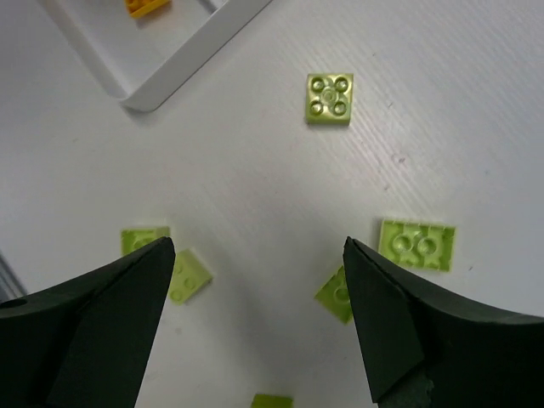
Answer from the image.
**Question:** From the camera's viewpoint, should the small lime brick located at (410, 244) be moved right or left to close the sideways gap to the pale green square brick located at (134, 238)?
**Answer:** Left

**Question:** Suppose a hand presses on the camera-view right side of the pale green square brick located at (134, 238) and shoves it sideways; will the pale green square brick located at (134, 238) go away from the gripper or toward the gripper?
**Answer:** Away from the gripper

